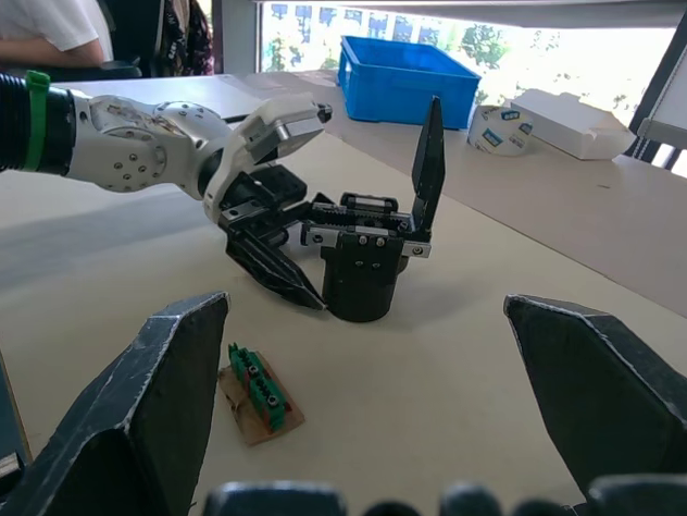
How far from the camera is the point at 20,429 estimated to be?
18.9cm

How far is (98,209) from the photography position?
0.347 m

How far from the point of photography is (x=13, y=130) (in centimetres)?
24.6

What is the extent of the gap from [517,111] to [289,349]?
507mm

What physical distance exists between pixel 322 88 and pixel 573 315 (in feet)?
2.419

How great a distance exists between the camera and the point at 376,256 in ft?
0.812

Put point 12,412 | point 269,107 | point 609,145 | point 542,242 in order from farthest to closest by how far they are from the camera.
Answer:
point 609,145 → point 542,242 → point 269,107 → point 12,412

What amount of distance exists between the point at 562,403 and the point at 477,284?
23.6cm

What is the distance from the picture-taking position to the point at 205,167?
0.996 feet

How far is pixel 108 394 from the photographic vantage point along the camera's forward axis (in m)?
0.061

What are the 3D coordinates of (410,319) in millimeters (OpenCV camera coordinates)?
(42, 39, 271)

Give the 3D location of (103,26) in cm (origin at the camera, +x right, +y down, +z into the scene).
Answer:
(-58.9, -56.7, 102.7)

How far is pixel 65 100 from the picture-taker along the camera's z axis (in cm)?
26.0

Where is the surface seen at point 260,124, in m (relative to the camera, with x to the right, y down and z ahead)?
(-0.051, -0.081, 0.258)

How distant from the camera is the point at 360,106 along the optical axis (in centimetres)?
62.3

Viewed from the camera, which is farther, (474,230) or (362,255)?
(474,230)

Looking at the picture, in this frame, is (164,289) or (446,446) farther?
(164,289)

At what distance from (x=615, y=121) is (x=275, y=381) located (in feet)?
2.137

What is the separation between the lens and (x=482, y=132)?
0.584 metres

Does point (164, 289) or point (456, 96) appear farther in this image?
point (456, 96)

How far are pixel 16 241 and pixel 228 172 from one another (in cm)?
16.8

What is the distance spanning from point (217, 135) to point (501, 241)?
9.82 inches

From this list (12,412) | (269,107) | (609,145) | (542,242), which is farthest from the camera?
(609,145)
